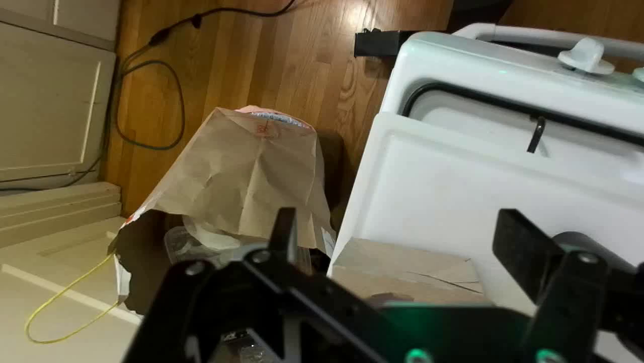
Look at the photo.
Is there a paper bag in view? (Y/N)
Y
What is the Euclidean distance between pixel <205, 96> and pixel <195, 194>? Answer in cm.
106.2 cm
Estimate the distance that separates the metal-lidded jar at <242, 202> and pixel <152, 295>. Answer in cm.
not in view
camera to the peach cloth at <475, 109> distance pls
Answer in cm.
not in this picture
